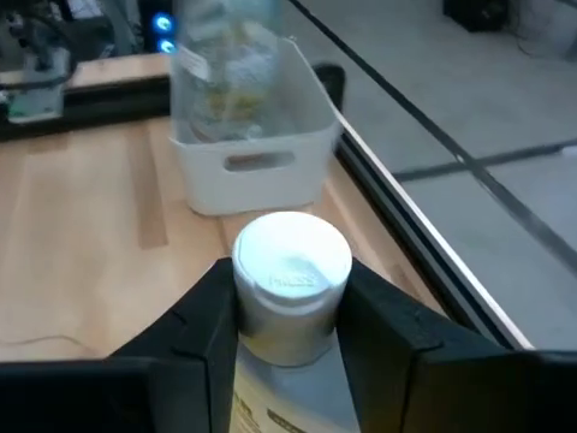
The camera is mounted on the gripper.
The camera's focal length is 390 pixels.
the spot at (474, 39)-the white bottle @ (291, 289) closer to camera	The white bottle @ (291, 289)
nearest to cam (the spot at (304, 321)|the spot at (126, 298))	The spot at (304, 321)
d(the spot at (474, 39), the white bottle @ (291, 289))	3.33 metres
